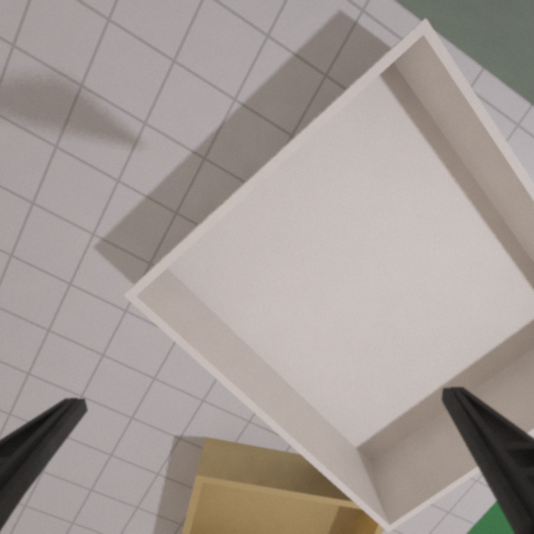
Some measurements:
Measured along the approach axis, the fingertips are short of the tray at (263, 507) by 21.7 cm.
Measured left/right from the fingertips, the tray at (263, 507) sits 2.6 cm left.
When the spot at pixel (466, 104) and the spot at pixel (312, 375) are compared by distance to the fingertips, the closer is the spot at pixel (466, 104).
The vertical component of the tray at (263, 507)'s offset from the gripper axis, in the wrist image, is 29.7 cm down.
Compared with the jaws, the bin at (391, 287) is off to the right.
Counting only the direction the gripper points, the bin at (391, 287) is ahead of the jaw tips by 22.5 cm.
